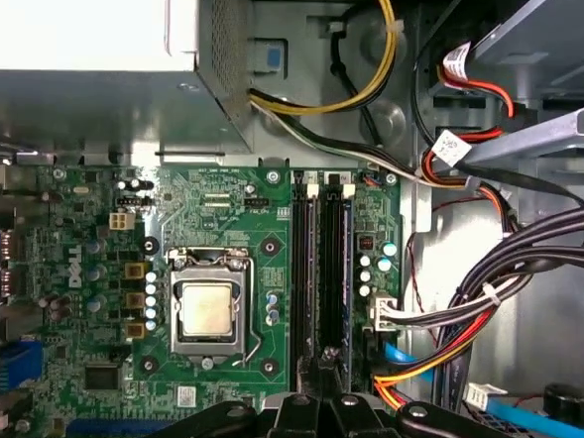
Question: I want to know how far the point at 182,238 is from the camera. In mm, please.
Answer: That's 244 mm.

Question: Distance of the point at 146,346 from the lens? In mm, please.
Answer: Approximately 245 mm.

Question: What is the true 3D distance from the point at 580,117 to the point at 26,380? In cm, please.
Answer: About 31.0 cm.

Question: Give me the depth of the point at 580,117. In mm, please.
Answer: It's about 109 mm away.

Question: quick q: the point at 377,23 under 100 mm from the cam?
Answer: no

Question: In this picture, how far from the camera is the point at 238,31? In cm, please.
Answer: The point at 238,31 sits about 17.9 cm away.

